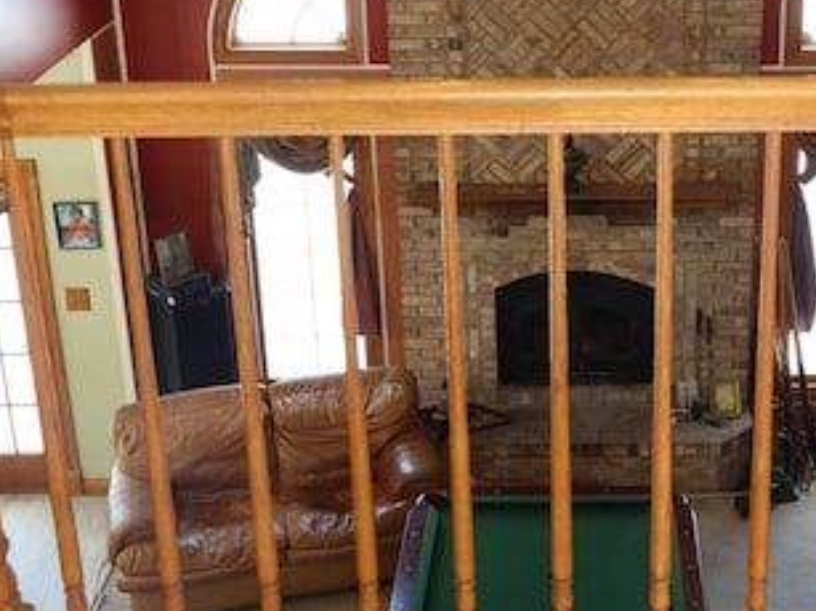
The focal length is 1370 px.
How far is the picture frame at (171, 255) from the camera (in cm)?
816.4
